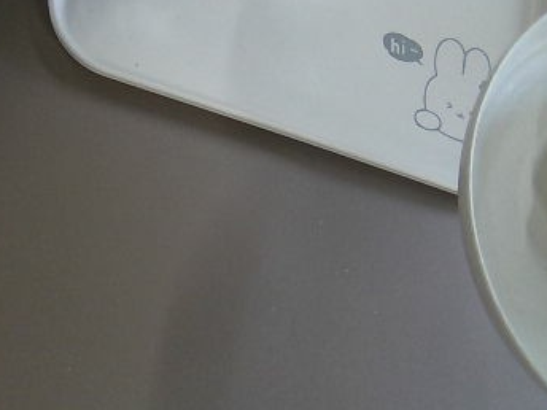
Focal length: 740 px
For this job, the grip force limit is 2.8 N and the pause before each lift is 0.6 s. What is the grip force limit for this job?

The grip force limit is 2.8 N.

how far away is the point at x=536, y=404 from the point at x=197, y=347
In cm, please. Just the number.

22.2

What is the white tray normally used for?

It is normally used for holding, serving or carrying things.

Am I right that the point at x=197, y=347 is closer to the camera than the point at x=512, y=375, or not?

yes

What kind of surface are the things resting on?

They are on a plain, smooth grey-brown surface.

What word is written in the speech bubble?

The word "hi".

